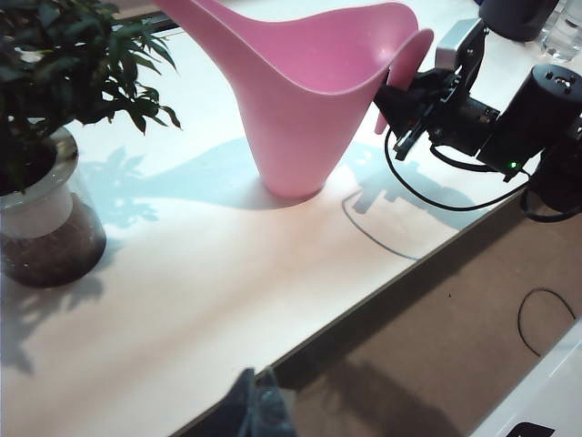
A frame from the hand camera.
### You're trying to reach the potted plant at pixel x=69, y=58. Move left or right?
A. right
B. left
B

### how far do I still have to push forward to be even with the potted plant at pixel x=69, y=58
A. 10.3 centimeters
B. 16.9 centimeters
B

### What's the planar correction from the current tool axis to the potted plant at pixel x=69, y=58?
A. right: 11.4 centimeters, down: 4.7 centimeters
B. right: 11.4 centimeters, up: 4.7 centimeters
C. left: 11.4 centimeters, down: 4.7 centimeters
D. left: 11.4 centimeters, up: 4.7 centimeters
D

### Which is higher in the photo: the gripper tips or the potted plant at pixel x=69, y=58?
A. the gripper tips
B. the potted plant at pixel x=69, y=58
B

